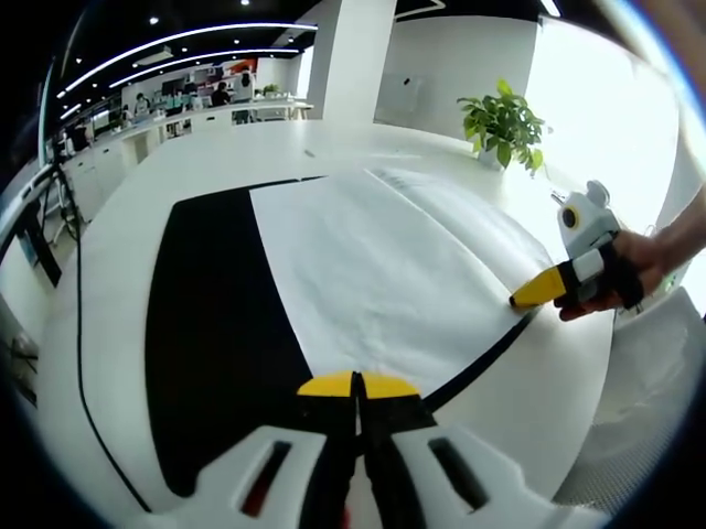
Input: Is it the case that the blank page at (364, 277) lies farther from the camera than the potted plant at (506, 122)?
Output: no
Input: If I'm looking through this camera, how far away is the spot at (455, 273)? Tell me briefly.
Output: About 19.6 cm.
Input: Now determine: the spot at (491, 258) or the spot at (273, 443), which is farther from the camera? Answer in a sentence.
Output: That's the spot at (491, 258).
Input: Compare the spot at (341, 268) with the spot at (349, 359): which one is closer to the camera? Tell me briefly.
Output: The spot at (349, 359).
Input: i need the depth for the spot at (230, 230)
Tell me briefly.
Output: Approximately 20.7 cm.
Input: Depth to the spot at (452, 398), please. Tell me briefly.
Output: Roughly 11.8 cm from the viewpoint.
